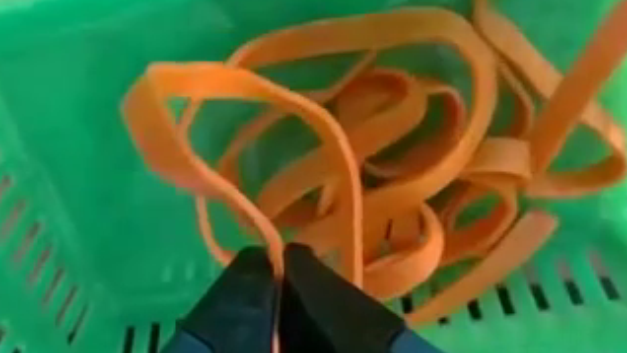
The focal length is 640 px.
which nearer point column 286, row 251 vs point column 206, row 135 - point column 286, row 251
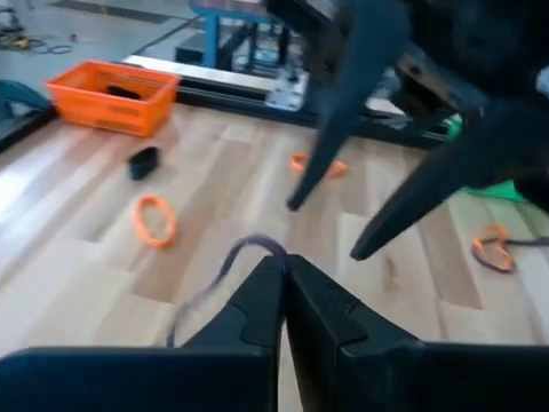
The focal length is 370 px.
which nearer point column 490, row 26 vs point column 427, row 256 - point column 490, row 26
